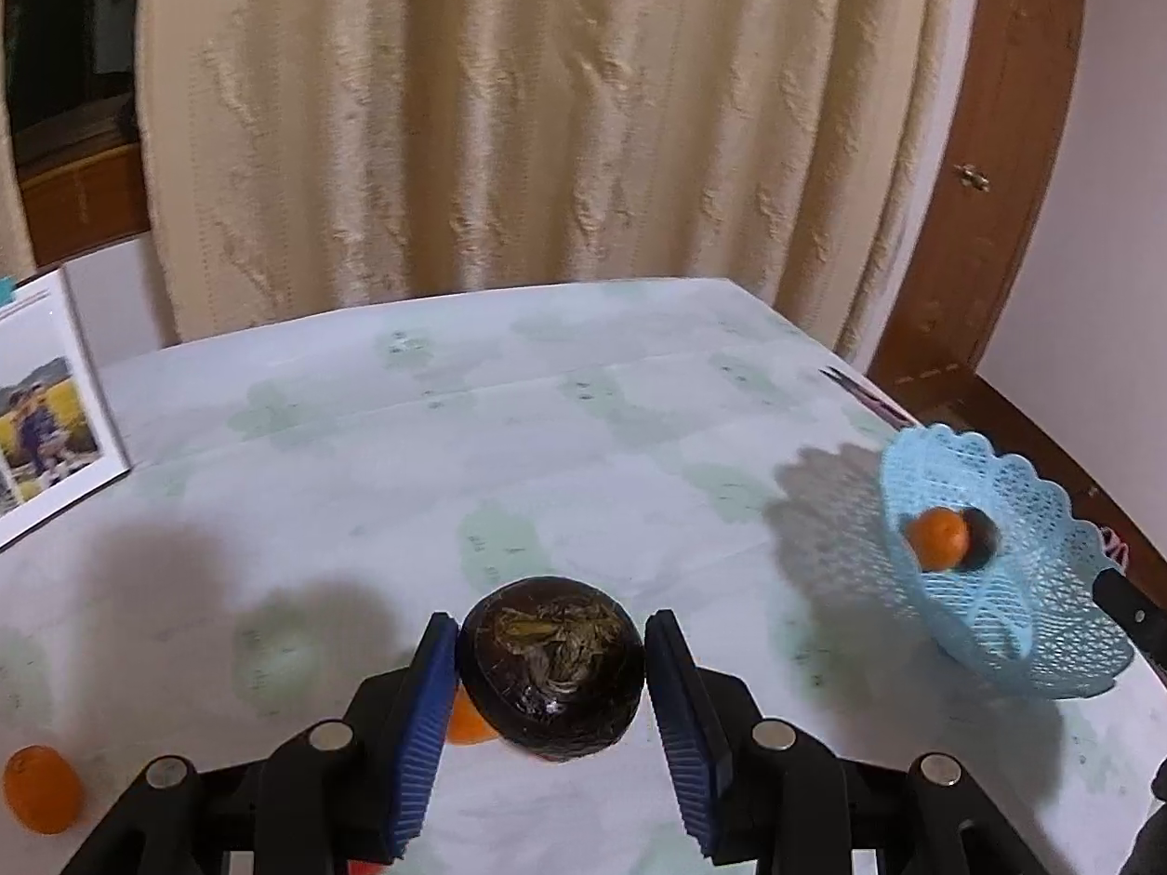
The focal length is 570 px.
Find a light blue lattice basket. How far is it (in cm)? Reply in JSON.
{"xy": [1020, 620], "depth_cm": 27.1}
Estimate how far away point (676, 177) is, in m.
0.74
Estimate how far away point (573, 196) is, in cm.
63.1
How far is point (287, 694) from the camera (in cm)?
21.5
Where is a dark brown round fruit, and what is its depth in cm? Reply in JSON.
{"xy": [550, 662], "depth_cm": 10.5}
